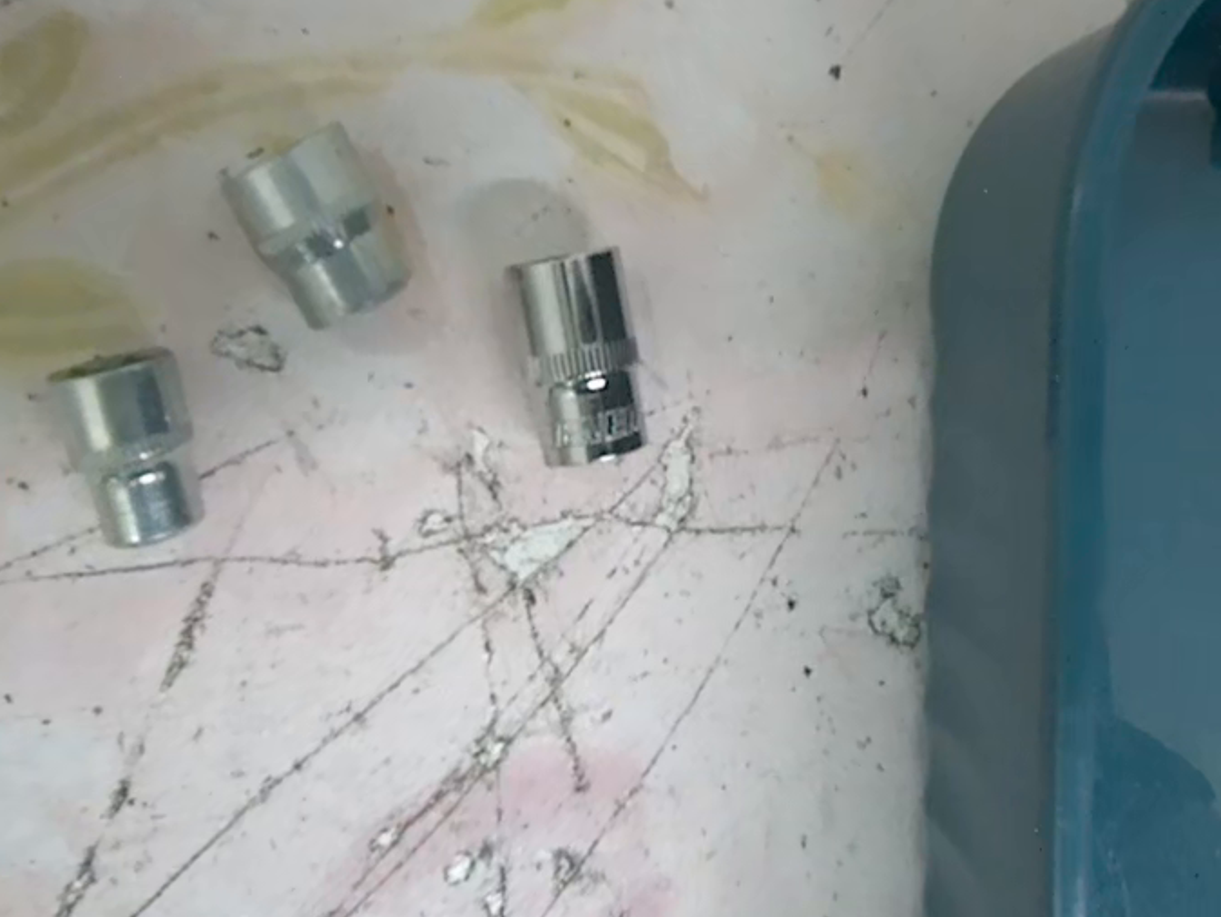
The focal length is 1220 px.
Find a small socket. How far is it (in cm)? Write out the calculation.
Pixel: (115, 401)
Edges: (109, 356), (146, 544)
Span in the image = √((146 - 109)² + (544 - 356)²) = 192 px
True span ≈ 2.4 cm
Distance = focal length × true span / span in the image = 1220 × 2.4 / 192 = 15.2 cm
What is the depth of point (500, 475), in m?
0.19
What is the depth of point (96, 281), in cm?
17.2
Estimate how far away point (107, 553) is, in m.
0.17
